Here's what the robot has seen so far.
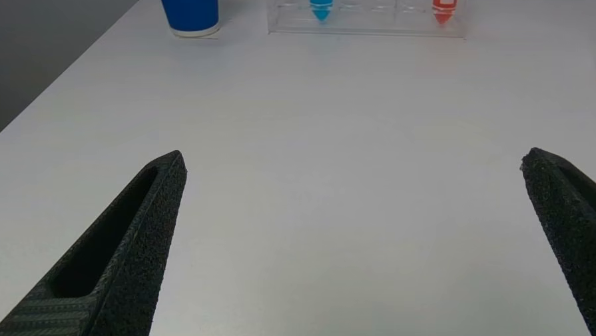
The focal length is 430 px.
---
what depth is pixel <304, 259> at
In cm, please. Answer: Pixel <304, 259> sits about 26.6 centimeters away.
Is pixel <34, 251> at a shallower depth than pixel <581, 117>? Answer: Yes
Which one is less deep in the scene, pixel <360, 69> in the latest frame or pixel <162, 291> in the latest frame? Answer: Pixel <162, 291> in the latest frame sits closer.
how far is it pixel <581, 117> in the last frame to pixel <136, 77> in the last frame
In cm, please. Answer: About 43.2 centimeters.
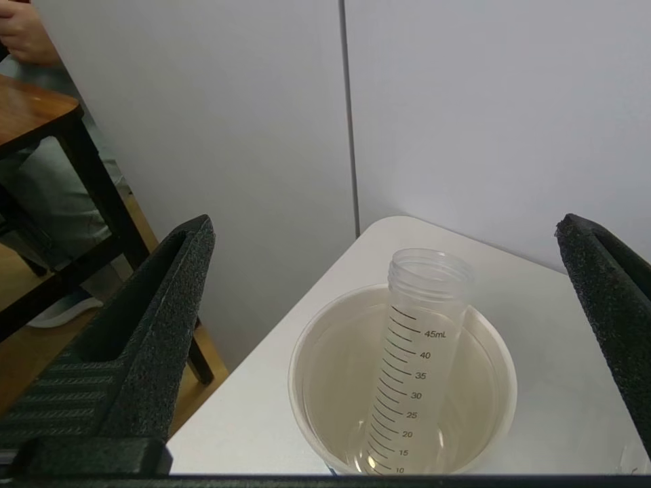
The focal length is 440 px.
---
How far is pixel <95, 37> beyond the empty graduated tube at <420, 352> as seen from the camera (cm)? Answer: Around 32.6 centimeters deeper.
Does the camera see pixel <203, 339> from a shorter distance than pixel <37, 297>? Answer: No
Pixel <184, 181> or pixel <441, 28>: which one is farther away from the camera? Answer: Pixel <184, 181> sits farther back.
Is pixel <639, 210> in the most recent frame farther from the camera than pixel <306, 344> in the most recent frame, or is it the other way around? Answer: Pixel <639, 210> in the most recent frame, by depth.
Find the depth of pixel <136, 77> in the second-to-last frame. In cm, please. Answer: I'd estimate 45.1 centimeters.
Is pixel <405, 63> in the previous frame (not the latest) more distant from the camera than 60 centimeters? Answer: No
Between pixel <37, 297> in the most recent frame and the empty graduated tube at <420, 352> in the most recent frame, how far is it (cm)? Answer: ~70.6 centimeters
